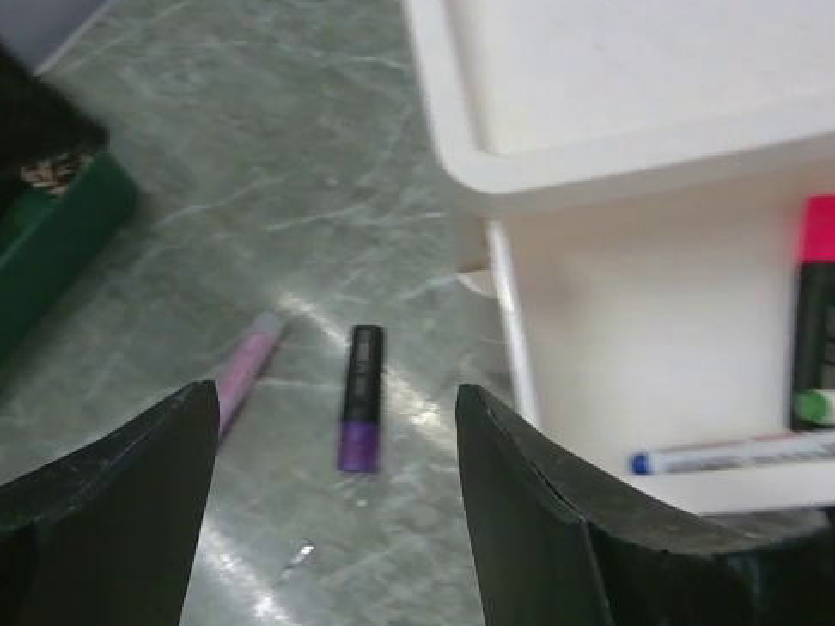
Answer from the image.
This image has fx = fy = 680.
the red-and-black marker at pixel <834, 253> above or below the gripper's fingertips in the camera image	above
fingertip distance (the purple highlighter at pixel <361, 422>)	32.3cm
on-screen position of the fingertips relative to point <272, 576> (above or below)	above
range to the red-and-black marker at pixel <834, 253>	28.6cm
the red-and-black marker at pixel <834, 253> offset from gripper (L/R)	20.8cm right
